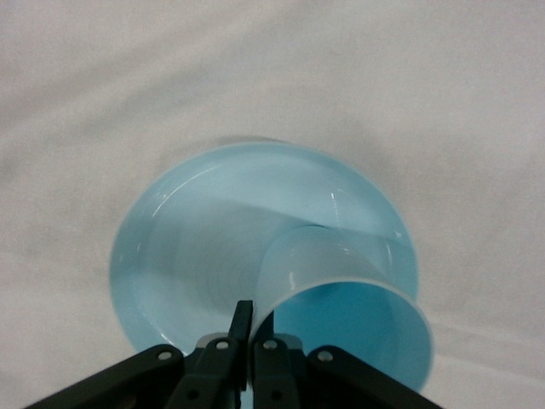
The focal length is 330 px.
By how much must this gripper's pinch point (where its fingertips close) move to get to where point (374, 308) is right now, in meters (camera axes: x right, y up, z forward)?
(0.063, 0.010, 0.009)

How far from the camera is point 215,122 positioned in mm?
184

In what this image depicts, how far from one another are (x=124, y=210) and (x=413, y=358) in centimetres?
17.5

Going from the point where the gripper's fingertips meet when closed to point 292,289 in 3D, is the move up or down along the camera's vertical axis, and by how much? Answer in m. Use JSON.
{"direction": "up", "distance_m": 0.032}

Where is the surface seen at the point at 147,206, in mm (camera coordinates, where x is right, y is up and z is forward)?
(-76, 1, 197)

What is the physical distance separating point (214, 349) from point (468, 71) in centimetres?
18.7

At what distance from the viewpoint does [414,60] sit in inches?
6.88

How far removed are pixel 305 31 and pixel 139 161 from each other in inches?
4.58

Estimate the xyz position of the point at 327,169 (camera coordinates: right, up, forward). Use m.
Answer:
(0.030, 0.022, 0.188)

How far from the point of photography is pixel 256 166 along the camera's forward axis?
185 mm

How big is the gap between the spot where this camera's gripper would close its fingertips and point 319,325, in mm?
48

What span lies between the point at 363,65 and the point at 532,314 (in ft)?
0.674

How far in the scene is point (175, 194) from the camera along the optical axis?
0.191 m

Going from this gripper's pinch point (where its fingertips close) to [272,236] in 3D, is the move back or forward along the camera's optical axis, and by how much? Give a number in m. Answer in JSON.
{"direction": "forward", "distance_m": 0.035}

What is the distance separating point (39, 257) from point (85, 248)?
0.032 meters

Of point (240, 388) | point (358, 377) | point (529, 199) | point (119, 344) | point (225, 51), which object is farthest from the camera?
point (119, 344)

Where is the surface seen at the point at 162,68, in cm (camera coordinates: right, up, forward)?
(-6.0, 7.5, 17.6)

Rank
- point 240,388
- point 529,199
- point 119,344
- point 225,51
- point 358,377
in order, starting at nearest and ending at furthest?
point 358,377
point 240,388
point 225,51
point 529,199
point 119,344

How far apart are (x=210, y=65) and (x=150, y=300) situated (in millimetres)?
148

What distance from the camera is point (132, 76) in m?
0.177

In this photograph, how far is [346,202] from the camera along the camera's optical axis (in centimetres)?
19.4

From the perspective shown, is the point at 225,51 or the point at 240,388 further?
the point at 225,51

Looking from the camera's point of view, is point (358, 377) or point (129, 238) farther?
point (129, 238)

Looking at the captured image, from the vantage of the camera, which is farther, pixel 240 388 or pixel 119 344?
pixel 119 344

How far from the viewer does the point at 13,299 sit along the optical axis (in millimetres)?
221

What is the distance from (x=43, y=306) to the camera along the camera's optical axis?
0.223 m

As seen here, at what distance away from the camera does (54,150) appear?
0.621ft
